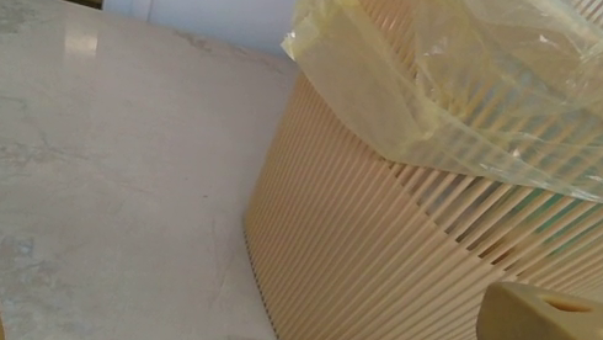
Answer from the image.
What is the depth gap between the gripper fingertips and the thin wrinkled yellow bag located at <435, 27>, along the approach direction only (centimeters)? approx. 10.5 centimeters
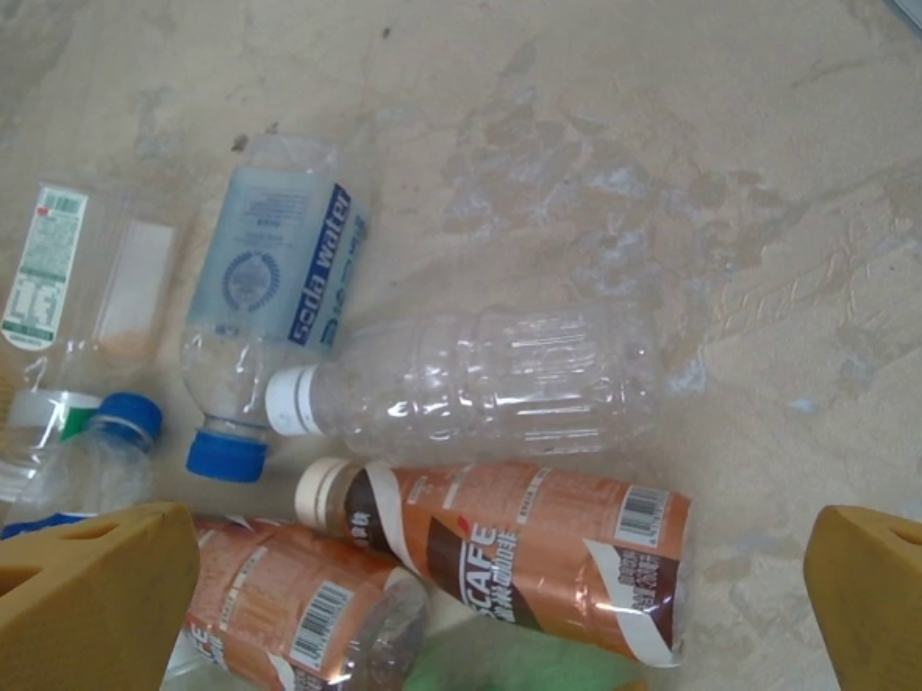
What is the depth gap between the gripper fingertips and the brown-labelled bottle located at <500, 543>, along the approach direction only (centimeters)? approx. 8.5 centimeters
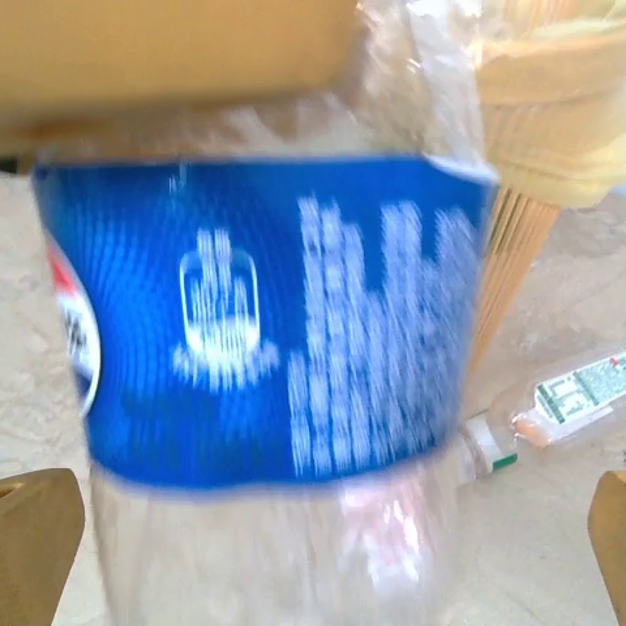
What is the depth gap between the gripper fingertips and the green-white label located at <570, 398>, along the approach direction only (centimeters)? approx. 21.9 centimeters
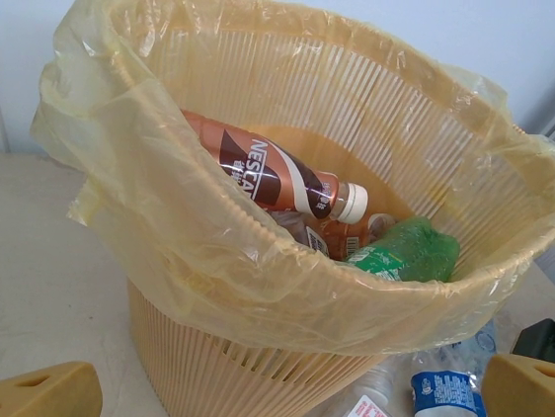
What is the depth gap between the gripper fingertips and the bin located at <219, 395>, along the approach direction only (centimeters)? approx. 9.9 centimeters
